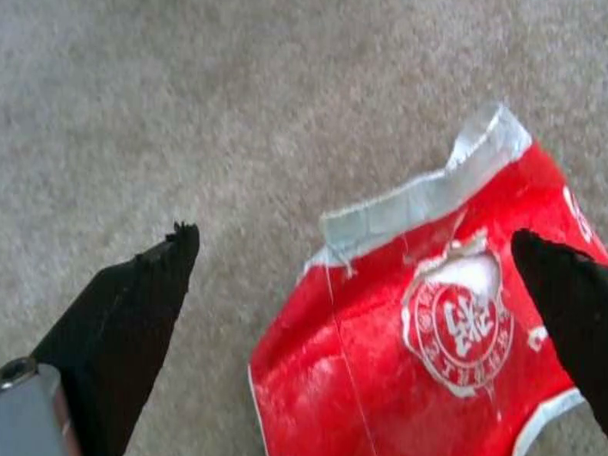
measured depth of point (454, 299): 13.0 centimetres
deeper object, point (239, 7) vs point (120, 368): point (239, 7)
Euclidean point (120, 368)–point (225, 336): 8.7 centimetres
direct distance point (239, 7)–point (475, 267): 19.7 centimetres
